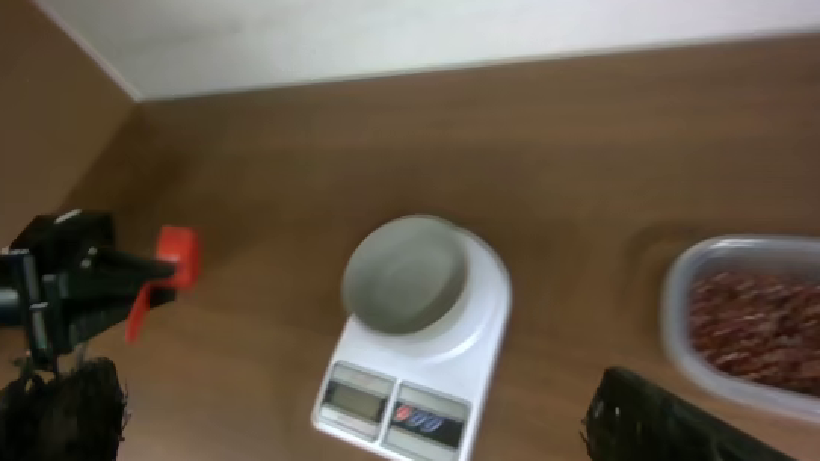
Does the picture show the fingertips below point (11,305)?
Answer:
yes
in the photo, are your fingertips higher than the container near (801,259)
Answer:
no
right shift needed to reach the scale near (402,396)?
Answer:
yes
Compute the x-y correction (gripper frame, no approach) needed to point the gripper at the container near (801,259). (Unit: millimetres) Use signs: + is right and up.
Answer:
301, -100
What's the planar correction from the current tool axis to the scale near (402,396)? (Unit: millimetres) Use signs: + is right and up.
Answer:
34, -266
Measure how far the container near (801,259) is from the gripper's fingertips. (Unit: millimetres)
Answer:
386
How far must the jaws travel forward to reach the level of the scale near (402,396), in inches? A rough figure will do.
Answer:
10
